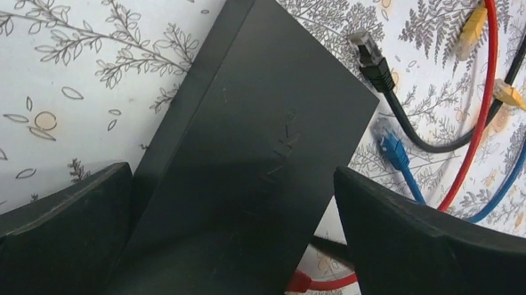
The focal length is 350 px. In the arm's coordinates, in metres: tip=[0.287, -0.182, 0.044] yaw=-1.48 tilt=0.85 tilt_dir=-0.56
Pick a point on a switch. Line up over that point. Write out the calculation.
Switch: at (250, 183)
Going straight down, the gripper lands at: (230, 174)
Gap right in the picture ≈ 0.011 m
Gap up in the picture ≈ -0.006 m
Picture right, in the arm's axes = (cos(yaw), sin(yaw)) = (cos(-1.48), sin(-1.48)) = (0.091, -0.996)
Picture up, in the arm's axes = (-sin(yaw), cos(yaw)) = (0.996, 0.091)
Move = gap right × picture right + gap up × picture up = 0.011 × (0.091, -0.996) + (-0.006) × (0.996, 0.091) = (-0.005, -0.012) m
Target = tip + move = (0.287, -0.182) + (-0.005, -0.012) = (0.282, -0.194) m
Length of the move = √((-0.005)² + (-0.012)²) = 0.013 m
Already lined up (within 0.02 m)? 0.013 < 0.02, so yes
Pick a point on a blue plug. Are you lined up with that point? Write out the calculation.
Blue plug: at (392, 150)
Going straight down, the gripper lands at: (230, 174)
Gap right in the picture ≈ 0.142 m
Gap up in the picture ≈ -0.015 m (measured parallel to the ground, though from here the point appears above the landing spot)
Picture right, in the arm's axes = (cos(yaw), sin(yaw)) = (cos(-1.48), sin(-1.48)) = (0.091, -0.996)
Picture up, in the arm's axes = (-sin(yaw), cos(yaw)) = (0.996, 0.091)
Move = gap right × picture right + gap up × picture up = 0.142 × (0.091, -0.996) + (-0.015) × (0.996, 0.091) = (-0.002, -0.143) m
Target = tip + move = (0.287, -0.182) + (-0.002, -0.143) = (0.285, -0.325) m
Length of the move = √((-0.002)² + (-0.143)²) = 0.143 m
Lined up (within 0.02 m)? 0.143 ≥ 0.02, so no
